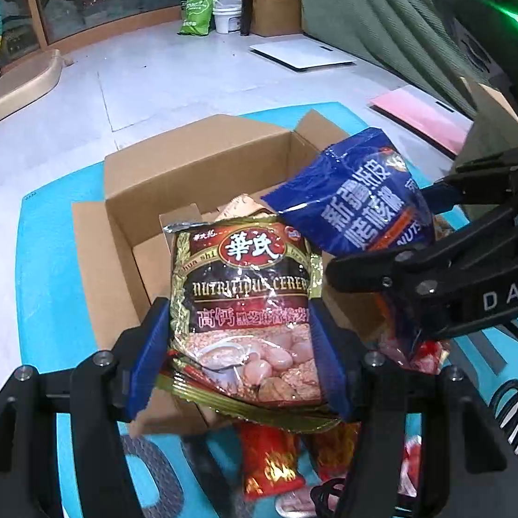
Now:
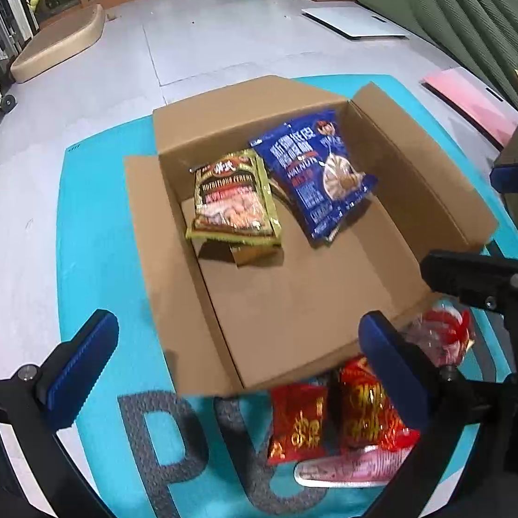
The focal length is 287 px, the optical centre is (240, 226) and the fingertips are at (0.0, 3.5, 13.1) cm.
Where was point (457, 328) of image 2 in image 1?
[427, 342]
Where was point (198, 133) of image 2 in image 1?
[144, 177]
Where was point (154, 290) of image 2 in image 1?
[100, 335]
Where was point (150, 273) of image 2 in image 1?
[97, 321]
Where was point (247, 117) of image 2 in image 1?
[191, 158]
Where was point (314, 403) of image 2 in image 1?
[285, 438]
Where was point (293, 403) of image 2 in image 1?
[262, 439]
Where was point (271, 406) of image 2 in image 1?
[240, 444]
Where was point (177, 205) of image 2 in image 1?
[127, 250]
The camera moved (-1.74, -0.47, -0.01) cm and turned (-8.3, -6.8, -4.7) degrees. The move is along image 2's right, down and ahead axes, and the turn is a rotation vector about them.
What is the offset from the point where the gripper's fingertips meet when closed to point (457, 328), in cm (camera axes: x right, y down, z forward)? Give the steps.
Match in image 1: (427, 342)
Lens distortion: too large to triangulate
Depth by eye ≈ 20.7 cm
Right of the camera ≈ 21.2 cm
Down from the camera ≈ 9.9 cm
From the fingertips = (right, down, depth) - fingertips = (21.2, 9.9, 20.7) - (0.0, 3.5, 13.1) = (21.2, 6.4, 7.6) cm
If I closed now, would that point be between the fingertips? no
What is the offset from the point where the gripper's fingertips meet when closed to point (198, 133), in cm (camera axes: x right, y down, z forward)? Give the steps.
Match in image 1: (144, 177)
Lens distortion: too large to triangulate
Depth by eye ≈ 28.6 cm
Right of the camera ≈ -4.5 cm
Down from the camera ≈ -9.7 cm
From the fingertips = (right, down, depth) - fingertips = (-4.5, -9.7, 28.6) - (0.0, 3.5, 13.1) = (-4.5, -13.2, 15.5) cm
If I closed now, would that point be between the fingertips? no
